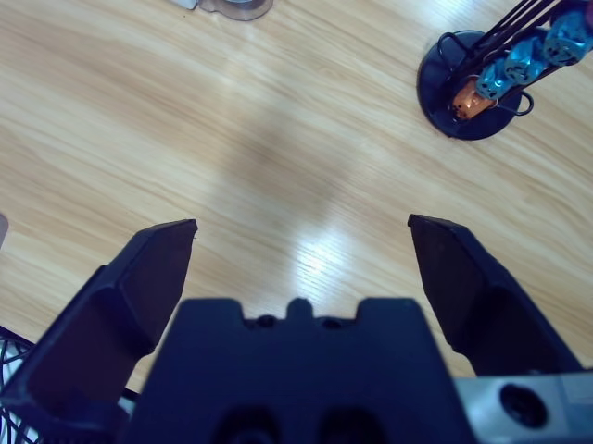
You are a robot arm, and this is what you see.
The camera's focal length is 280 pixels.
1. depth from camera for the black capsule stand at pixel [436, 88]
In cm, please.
Roughly 27.6 cm
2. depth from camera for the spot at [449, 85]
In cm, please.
Roughly 27.2 cm
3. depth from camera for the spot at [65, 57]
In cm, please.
Roughly 26.5 cm
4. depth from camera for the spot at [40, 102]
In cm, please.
Roughly 26.7 cm
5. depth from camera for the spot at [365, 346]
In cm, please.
Roughly 4.8 cm
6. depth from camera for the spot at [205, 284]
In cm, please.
Roughly 28.6 cm
